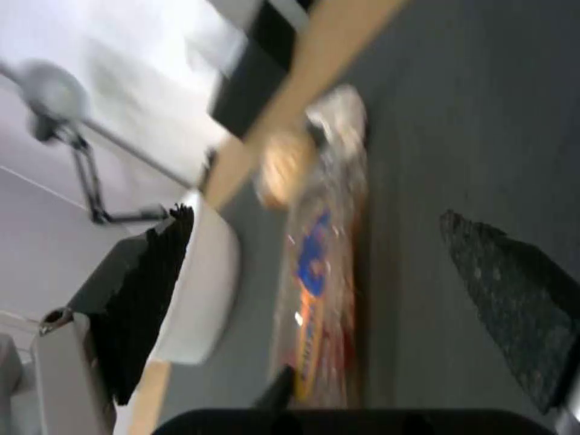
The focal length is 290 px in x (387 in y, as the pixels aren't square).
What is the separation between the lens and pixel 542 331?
0.074 meters

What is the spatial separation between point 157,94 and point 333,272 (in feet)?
2.566

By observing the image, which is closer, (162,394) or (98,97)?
(162,394)

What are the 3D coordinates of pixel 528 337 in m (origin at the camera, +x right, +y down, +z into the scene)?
(0.063, 0.024, 0.078)

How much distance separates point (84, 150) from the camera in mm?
776

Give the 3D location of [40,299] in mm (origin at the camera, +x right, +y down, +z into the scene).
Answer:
(-858, 215, 1008)

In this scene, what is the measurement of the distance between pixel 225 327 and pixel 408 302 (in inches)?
13.07

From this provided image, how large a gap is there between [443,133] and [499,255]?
20.1 cm

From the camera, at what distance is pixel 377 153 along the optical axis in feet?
1.070

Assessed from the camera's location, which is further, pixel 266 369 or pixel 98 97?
pixel 98 97

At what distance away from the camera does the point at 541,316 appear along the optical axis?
74mm

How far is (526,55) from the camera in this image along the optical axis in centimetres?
22.5

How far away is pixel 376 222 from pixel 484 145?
10.5 centimetres

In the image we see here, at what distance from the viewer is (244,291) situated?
47.8 cm

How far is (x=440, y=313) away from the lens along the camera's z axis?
8.44 inches

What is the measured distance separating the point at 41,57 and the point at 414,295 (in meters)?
1.031

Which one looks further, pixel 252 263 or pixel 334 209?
pixel 252 263

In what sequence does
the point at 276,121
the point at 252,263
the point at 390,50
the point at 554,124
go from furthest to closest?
the point at 276,121 → the point at 252,263 → the point at 390,50 → the point at 554,124

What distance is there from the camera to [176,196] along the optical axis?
1.090 m

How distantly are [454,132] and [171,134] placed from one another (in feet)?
2.882

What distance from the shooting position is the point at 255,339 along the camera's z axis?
1.330ft

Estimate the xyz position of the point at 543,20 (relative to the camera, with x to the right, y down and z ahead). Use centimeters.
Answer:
(19.3, -11.3, 22.4)

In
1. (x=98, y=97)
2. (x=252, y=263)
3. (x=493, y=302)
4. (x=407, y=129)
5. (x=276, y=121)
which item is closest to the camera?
(x=493, y=302)
